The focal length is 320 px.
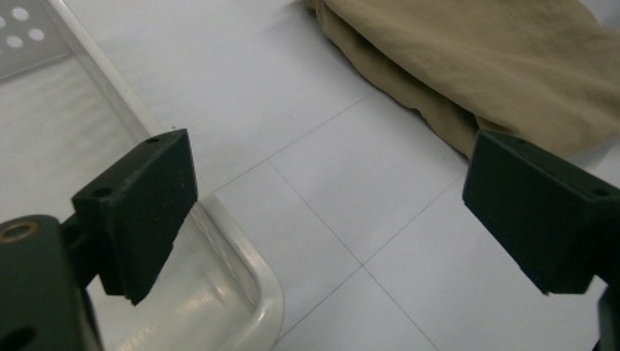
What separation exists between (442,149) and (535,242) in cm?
16.5

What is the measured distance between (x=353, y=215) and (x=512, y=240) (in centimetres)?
12.1

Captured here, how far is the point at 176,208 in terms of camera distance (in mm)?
86

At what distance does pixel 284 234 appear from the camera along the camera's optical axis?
188mm

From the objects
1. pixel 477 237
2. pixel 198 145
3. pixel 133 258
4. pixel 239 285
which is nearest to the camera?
pixel 133 258

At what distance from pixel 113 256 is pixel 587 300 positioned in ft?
0.774

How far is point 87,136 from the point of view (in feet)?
0.706

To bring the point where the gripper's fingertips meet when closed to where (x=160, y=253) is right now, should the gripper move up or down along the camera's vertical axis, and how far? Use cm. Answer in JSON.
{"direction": "down", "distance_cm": 2.4}

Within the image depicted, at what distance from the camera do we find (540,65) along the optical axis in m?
0.209

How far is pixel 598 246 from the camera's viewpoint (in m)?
0.065

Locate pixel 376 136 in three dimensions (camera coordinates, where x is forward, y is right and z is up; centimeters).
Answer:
(23.1, 4.8, 2.8)

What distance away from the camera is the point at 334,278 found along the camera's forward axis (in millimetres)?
177

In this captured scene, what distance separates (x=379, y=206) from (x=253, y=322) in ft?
0.420

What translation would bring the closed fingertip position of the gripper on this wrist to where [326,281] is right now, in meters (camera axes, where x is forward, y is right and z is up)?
(0.068, 0.005, -0.063)

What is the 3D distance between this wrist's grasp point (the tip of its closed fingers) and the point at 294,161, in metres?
0.109

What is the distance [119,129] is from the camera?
0.219m

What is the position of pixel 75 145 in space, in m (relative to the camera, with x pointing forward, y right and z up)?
(0.211, -0.157, 0.020)

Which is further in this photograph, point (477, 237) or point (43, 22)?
point (43, 22)

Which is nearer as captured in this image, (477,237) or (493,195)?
(493,195)

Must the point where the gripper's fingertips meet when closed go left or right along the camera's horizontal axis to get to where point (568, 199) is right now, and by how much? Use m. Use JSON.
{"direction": "right", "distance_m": 0.049}

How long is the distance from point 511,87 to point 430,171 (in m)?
0.071

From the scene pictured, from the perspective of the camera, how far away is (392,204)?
204mm

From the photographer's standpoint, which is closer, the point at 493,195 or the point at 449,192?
the point at 493,195

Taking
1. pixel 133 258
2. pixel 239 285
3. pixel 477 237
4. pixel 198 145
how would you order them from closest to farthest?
pixel 133 258 < pixel 239 285 < pixel 477 237 < pixel 198 145

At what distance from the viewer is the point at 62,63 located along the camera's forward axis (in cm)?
24.8

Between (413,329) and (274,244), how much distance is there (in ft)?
0.287

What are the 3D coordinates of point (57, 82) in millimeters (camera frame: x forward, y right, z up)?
(238, -191, 71)
